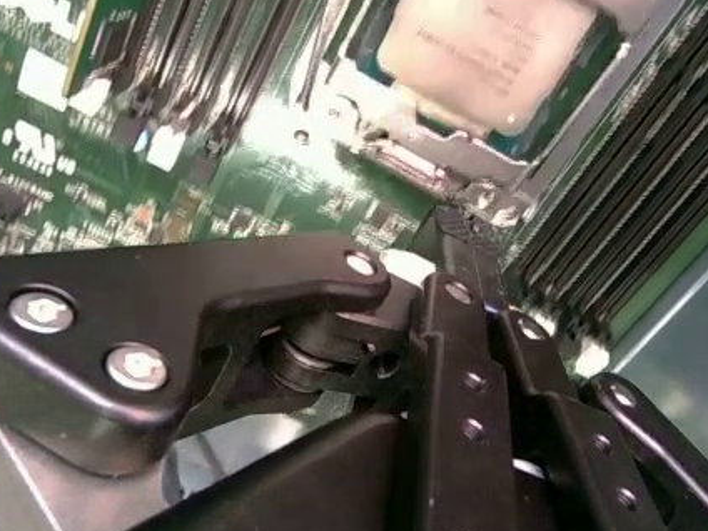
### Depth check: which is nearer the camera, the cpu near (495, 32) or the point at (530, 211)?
The cpu near (495, 32).

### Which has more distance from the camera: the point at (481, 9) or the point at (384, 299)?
The point at (481, 9).

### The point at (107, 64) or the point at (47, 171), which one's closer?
The point at (107, 64).

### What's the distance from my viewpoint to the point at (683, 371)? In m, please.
About 0.178 metres.

